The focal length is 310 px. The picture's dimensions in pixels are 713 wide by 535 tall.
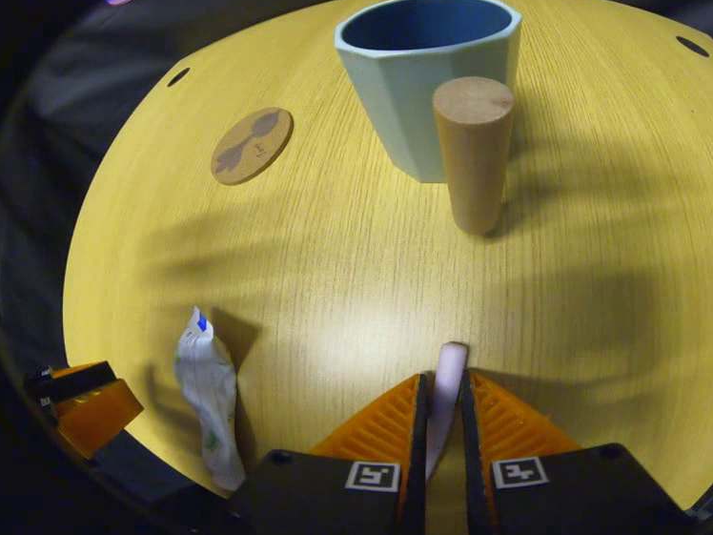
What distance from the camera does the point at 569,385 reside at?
11.1 cm

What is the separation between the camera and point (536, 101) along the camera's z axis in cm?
15.0

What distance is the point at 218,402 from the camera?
0.537 feet

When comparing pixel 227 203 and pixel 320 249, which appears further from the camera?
pixel 227 203

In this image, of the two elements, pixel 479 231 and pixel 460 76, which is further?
pixel 479 231

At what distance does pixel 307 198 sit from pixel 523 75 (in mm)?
188

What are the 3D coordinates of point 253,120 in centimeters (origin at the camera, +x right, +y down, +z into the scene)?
(-10.3, -14.3, 23.6)

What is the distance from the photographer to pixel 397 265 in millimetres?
159

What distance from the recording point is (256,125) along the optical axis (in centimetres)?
23.1

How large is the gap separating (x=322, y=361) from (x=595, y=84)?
0.288 meters

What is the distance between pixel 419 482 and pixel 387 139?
163 mm

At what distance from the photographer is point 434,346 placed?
0.143 m

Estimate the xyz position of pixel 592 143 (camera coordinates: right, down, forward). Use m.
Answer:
(0.138, -0.087, 0.130)

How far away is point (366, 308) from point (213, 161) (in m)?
0.205

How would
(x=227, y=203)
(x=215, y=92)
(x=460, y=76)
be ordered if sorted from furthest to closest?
(x=215, y=92)
(x=227, y=203)
(x=460, y=76)

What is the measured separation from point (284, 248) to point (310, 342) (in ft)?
0.218

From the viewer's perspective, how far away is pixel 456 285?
14.5cm

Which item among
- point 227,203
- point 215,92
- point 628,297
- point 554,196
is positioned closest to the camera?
point 628,297

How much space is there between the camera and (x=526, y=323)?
0.128m

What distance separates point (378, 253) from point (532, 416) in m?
0.117

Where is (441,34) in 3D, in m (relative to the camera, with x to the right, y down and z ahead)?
(0.033, -0.139, 0.113)

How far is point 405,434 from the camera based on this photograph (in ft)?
0.308

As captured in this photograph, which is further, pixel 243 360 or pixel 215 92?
pixel 215 92
